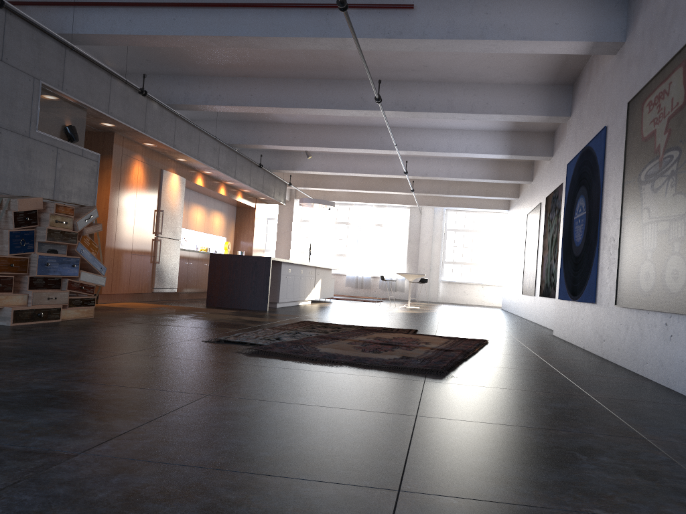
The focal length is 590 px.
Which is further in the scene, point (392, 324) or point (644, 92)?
point (392, 324)

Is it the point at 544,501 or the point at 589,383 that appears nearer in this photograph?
the point at 544,501

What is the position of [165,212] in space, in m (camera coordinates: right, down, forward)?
(-3.79, -1.07, 11.05)

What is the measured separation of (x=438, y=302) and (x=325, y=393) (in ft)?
64.6

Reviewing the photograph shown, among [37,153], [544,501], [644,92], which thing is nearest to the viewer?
[544,501]

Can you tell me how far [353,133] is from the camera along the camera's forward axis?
1275cm

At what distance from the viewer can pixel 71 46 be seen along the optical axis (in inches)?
286

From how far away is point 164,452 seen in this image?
212 cm

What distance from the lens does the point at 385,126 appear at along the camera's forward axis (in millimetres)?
12654

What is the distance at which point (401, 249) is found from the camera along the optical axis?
23.9 meters

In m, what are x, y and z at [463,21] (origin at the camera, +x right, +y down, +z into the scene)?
(1.08, -2.82, 6.73)

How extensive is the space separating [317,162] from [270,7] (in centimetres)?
887

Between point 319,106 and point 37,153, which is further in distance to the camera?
point 319,106

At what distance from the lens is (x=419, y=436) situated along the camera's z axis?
8.52 feet

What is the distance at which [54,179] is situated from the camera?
7281mm

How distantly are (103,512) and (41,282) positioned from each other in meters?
5.33

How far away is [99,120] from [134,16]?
1973 mm

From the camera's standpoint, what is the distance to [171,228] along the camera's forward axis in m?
11.3

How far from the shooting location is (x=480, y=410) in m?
3.23

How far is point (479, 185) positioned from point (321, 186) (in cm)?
494

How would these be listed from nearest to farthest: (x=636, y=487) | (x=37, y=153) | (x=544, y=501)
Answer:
1. (x=544, y=501)
2. (x=636, y=487)
3. (x=37, y=153)

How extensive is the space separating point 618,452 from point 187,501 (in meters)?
1.81

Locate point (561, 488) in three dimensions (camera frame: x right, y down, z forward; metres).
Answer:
(0.66, 0.75, 2.03)
